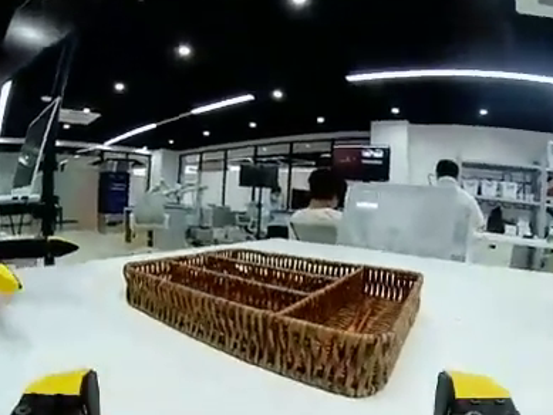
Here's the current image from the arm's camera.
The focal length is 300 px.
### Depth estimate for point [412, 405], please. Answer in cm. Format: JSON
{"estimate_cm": 17.8}

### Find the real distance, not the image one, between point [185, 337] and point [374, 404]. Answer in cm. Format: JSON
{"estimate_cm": 20.0}

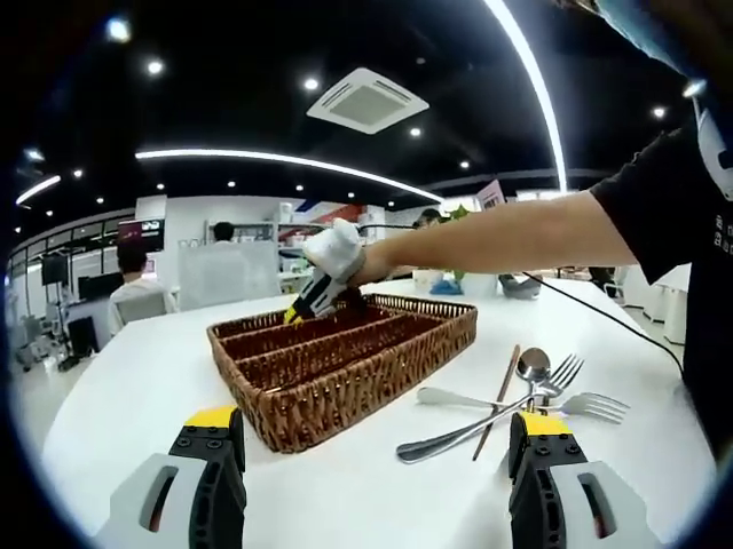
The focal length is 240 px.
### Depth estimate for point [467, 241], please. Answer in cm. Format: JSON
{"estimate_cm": 28.9}

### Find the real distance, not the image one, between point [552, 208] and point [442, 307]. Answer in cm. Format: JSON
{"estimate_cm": 24.3}

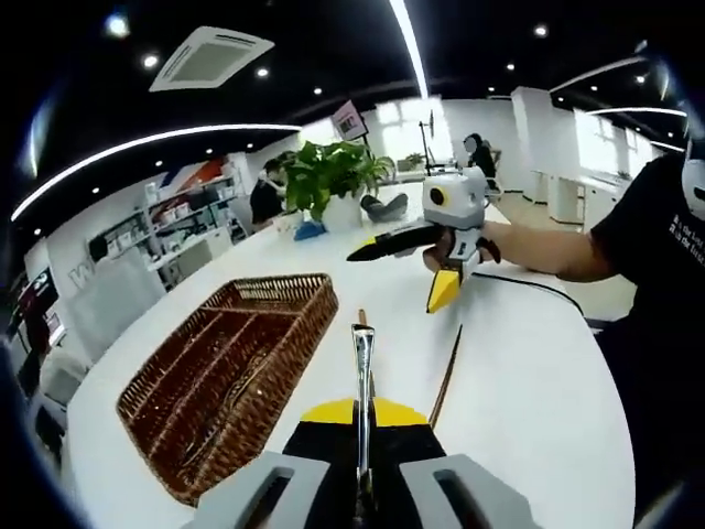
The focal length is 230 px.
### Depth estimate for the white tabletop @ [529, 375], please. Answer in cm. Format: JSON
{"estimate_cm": 17.6}

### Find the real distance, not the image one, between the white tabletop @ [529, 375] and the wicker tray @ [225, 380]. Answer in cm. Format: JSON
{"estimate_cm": 33.7}

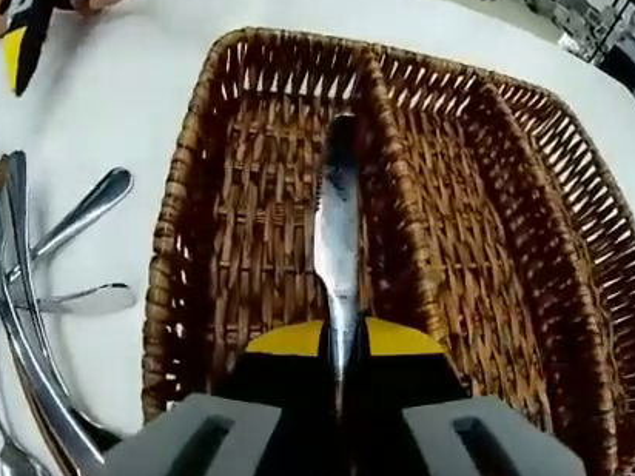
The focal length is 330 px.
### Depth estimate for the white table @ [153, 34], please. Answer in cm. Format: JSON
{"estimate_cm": 18.9}

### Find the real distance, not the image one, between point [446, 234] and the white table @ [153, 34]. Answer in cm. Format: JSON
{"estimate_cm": 25.4}

